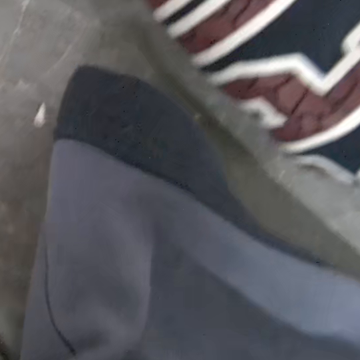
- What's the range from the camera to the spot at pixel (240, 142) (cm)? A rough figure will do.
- 13 cm
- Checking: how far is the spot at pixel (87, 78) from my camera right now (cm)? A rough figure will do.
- 11 cm
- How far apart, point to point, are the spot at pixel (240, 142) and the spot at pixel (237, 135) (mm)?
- 2 mm
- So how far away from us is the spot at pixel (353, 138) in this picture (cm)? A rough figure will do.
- 11 cm
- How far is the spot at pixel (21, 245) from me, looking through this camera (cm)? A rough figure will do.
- 11 cm
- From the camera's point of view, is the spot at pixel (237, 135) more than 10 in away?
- No
